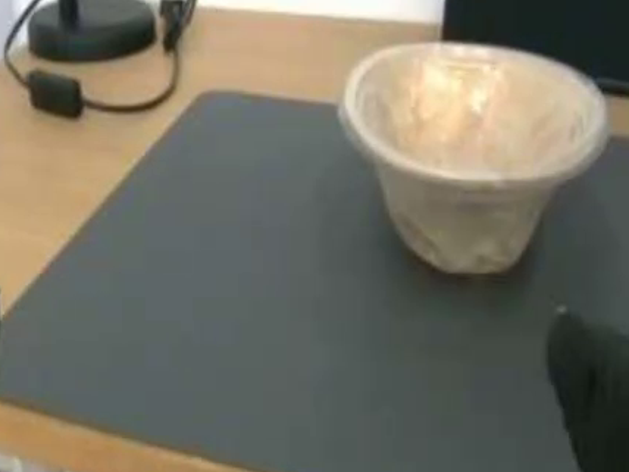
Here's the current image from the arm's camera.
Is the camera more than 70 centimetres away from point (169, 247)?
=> Nope.
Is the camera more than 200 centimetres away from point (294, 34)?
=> Nope.
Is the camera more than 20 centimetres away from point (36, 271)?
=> Yep.
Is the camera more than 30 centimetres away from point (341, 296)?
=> Yep.
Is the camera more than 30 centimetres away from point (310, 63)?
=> Yep.
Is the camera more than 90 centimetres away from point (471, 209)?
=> Nope.
